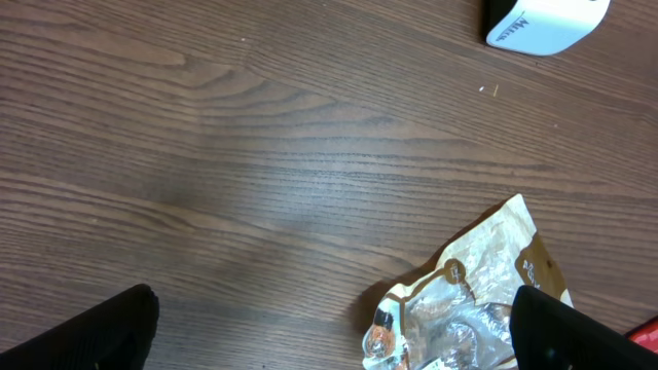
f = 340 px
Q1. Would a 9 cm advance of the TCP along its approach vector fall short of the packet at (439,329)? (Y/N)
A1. Y.

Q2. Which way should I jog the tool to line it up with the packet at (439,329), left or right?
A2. Right, no doubt.

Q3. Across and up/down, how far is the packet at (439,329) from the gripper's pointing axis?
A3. Move 9.7 cm right and 17.1 cm down.

